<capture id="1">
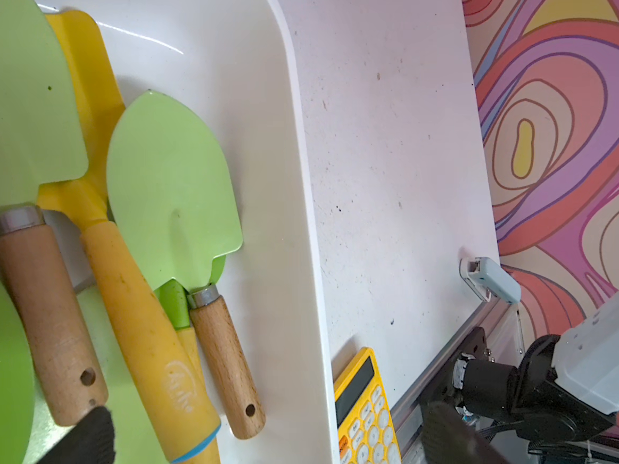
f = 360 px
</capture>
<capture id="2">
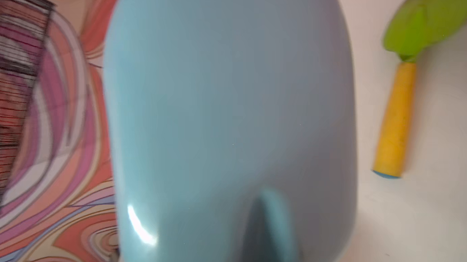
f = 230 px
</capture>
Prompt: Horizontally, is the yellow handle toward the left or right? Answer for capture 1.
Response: Left.

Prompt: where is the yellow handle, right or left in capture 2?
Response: Right.

